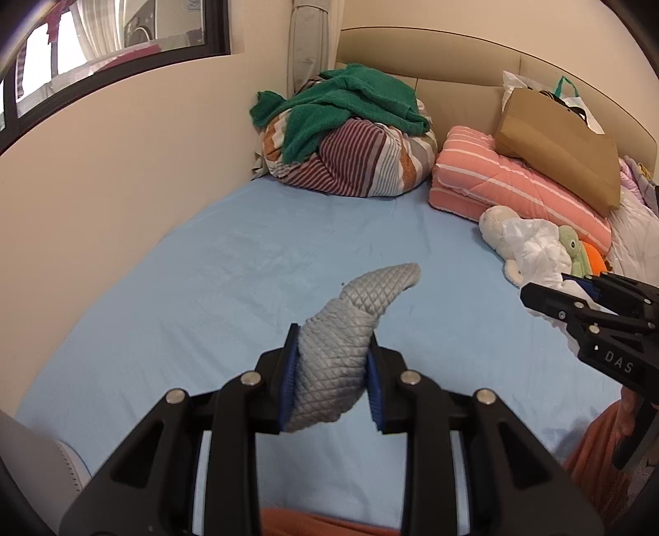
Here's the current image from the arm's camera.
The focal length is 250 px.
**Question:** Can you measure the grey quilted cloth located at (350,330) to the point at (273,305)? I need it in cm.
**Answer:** 35.5 centimeters

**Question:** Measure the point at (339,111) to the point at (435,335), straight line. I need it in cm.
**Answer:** 60.8 centimeters

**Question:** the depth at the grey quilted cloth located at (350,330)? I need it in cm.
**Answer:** 10.2 centimeters

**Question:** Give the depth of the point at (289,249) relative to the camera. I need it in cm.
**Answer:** 54.9 centimeters

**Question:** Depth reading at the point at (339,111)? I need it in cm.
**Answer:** 60.8 centimeters

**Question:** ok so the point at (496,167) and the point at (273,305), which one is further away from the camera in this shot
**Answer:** the point at (496,167)

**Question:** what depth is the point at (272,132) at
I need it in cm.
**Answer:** 73.5 centimeters

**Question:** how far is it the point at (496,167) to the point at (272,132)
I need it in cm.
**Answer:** 67.9 centimeters

